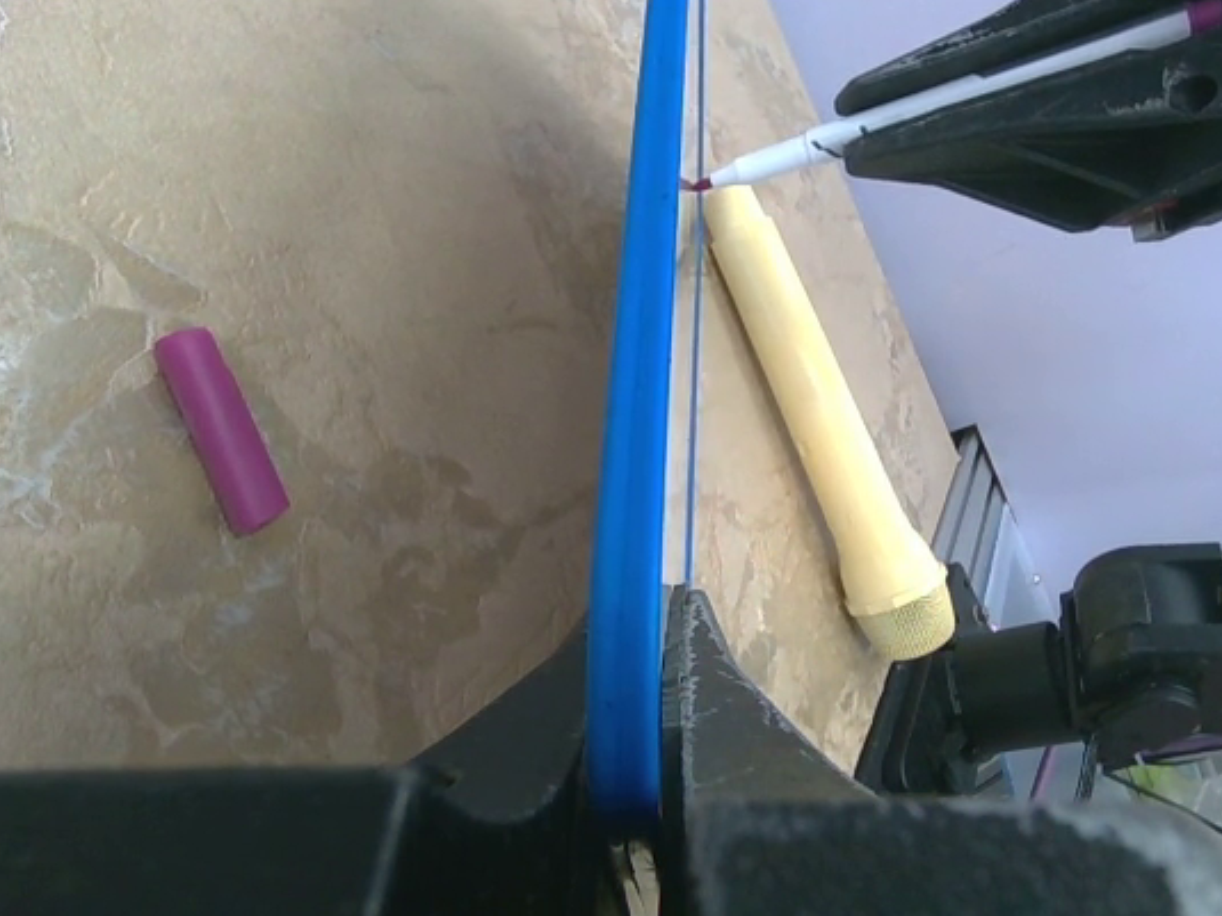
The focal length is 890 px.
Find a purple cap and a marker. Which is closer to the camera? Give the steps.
Purple cap: at (229, 446), depth ~ 17.6 cm
Marker: at (818, 145), depth ~ 23.6 cm
Compare the depths: 17.6 < 23.6
Closer: purple cap
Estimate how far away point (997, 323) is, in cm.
67.8
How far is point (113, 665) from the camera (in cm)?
15.5
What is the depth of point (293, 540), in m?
0.19
